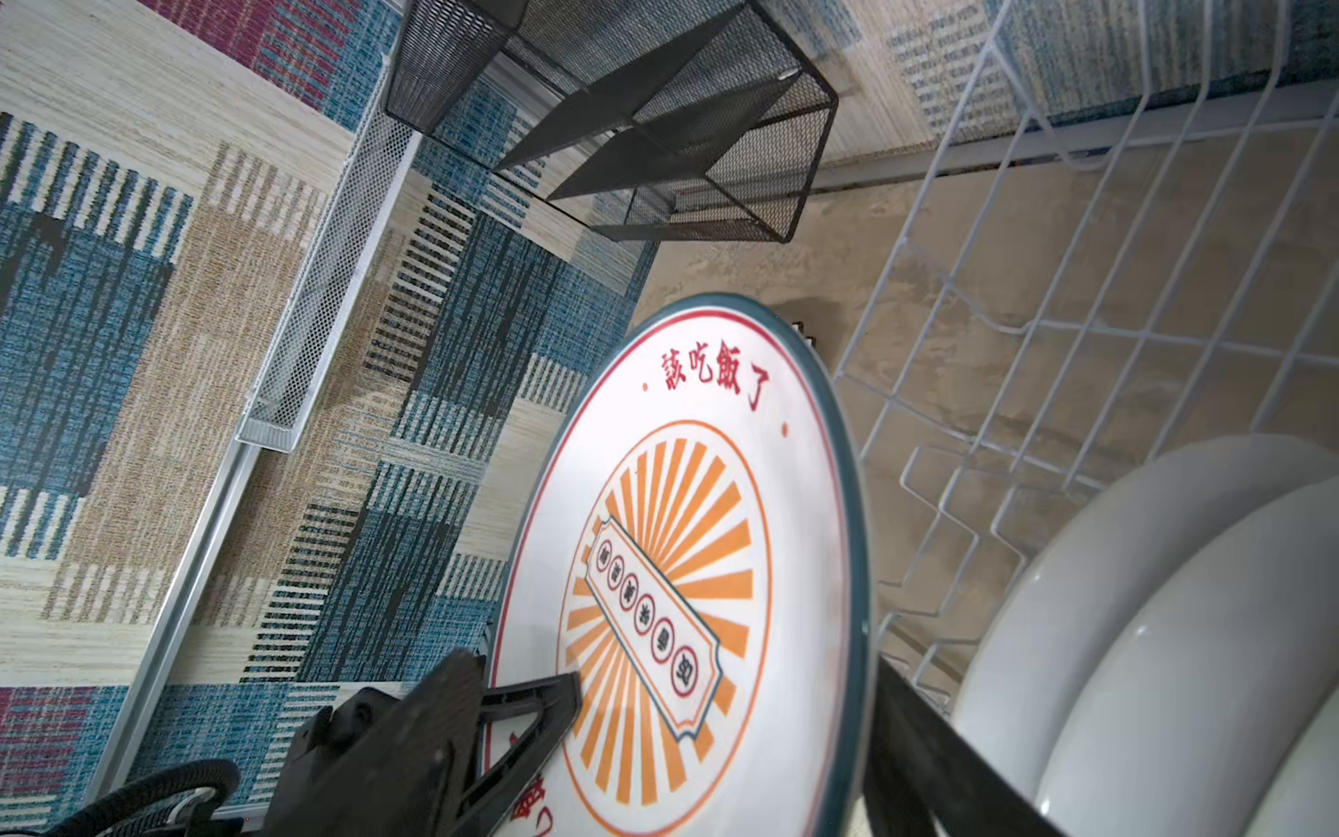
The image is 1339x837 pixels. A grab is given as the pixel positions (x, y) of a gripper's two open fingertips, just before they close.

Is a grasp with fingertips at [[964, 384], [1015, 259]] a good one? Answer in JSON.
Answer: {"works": false, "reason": "misses"}

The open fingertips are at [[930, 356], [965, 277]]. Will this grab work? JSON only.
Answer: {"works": false, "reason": "too_narrow"}

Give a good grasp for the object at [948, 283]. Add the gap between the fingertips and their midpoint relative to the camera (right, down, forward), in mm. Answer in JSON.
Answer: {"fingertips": [[913, 373], [971, 259]], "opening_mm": 90, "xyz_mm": [213, -69, 359]}

